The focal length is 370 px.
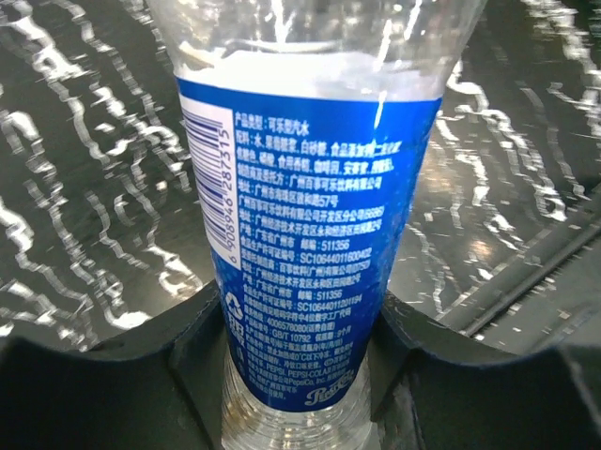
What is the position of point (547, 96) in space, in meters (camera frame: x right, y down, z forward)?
(0.260, -0.140, 0.383)

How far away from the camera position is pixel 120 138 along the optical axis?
1.041 ft

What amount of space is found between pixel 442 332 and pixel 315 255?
0.04m

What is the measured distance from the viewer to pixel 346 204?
64mm

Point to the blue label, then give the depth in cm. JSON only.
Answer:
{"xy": [300, 244], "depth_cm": 6.7}

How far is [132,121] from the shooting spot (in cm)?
31.8

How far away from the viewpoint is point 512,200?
0.38 m

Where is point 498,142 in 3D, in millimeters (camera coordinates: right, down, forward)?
(202, -89, 374)

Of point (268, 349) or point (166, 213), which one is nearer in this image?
point (268, 349)

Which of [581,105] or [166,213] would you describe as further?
[581,105]

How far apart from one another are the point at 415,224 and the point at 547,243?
0.504ft

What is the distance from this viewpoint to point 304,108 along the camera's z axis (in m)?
0.06

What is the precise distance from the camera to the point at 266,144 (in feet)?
0.20

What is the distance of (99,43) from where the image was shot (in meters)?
0.31

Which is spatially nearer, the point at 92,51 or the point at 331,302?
the point at 331,302

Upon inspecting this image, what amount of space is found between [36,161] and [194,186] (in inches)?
5.21

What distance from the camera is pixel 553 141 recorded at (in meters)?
0.39
